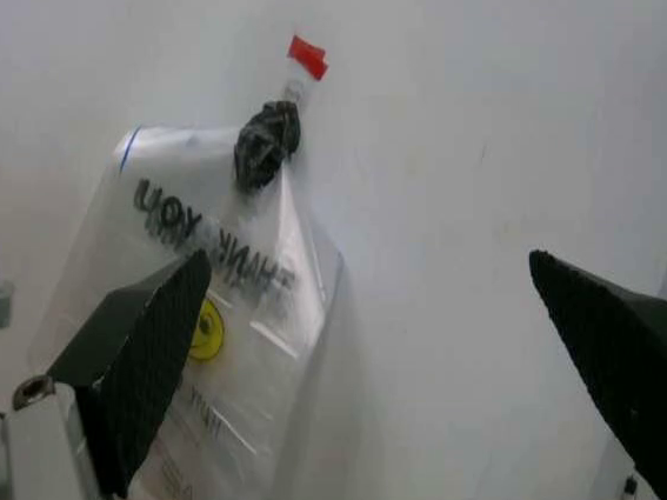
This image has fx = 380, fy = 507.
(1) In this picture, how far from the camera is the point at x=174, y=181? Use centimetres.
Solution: The point at x=174, y=181 has a depth from the camera of 50.1 centimetres.
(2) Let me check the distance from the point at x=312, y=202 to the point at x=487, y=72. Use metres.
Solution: The point at x=487, y=72 lies at a distance from the point at x=312, y=202 of about 0.269 metres.
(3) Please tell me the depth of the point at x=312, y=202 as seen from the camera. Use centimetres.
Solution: The camera is separated from the point at x=312, y=202 by 52.2 centimetres.
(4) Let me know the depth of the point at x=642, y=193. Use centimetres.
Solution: From the lens, the point at x=642, y=193 is about 48.2 centimetres away.
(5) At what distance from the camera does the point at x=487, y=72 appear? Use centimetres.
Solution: The depth of the point at x=487, y=72 is 51.2 centimetres.
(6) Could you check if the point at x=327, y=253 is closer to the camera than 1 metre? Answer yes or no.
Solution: yes
